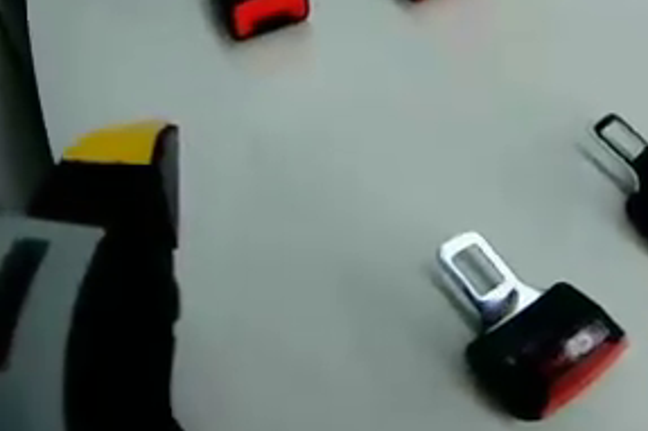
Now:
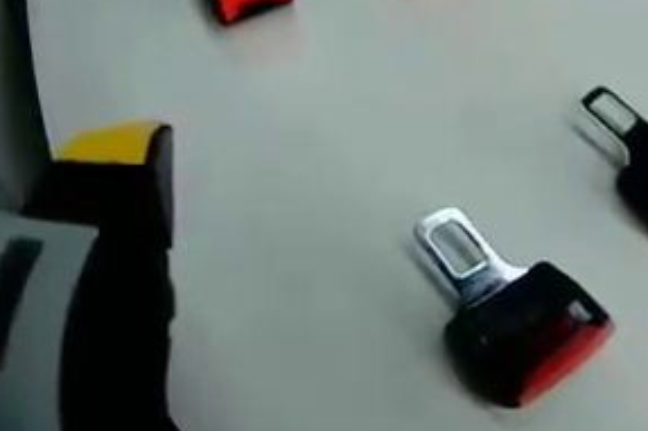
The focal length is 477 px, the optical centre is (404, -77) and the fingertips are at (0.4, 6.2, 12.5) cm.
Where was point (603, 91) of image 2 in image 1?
[614, 118]
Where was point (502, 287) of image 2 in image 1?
[522, 307]
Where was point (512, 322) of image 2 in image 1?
[532, 340]
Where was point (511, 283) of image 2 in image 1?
[530, 303]
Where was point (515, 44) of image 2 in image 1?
[527, 69]
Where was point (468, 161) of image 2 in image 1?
[482, 187]
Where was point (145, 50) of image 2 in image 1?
[153, 62]
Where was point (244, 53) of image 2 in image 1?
[257, 69]
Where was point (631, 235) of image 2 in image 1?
[641, 257]
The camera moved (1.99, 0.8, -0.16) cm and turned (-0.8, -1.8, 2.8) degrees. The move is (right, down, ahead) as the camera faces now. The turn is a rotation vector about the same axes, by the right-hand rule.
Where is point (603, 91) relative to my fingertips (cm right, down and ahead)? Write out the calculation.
Same point in image 1: (614, 118)
Lens distortion: too large to triangulate
Depth ~ 21.8 cm
Right of the camera ~ 10.2 cm
Down from the camera ~ 8.6 cm
From the fingertips = (right, down, depth) - fingertips = (10.2, 8.6, 21.8) - (0.4, 6.2, 12.5) = (9.8, 2.4, 9.3) cm
Is that point where the fingertips would close? no
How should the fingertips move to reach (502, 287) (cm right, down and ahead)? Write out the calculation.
Same point in image 1: (522, 307)
Lens distortion: too large to triangulate
Depth ~ 13.2 cm
Right of the camera ~ 3.5 cm
Down from the camera ~ 13.1 cm
From the fingertips = (right, down, depth) - fingertips = (3.5, 13.1, 13.2) - (0.4, 6.2, 12.5) = (3.1, 6.9, 0.7) cm
Is that point where the fingertips would close? no
